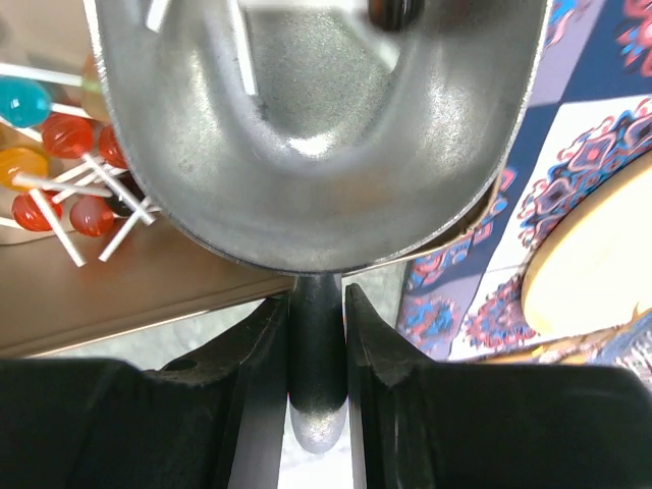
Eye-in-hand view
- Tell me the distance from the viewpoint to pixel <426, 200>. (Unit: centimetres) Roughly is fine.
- Somewhere near 10 centimetres.
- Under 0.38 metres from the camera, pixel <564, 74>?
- Yes.
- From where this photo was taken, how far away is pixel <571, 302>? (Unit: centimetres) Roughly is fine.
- Depth: 30 centimetres.
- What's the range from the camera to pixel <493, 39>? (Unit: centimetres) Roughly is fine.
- I'd estimate 9 centimetres.
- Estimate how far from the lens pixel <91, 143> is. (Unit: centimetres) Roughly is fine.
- 13 centimetres, roughly.
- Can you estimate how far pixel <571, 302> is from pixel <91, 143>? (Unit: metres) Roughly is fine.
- About 0.32 metres.
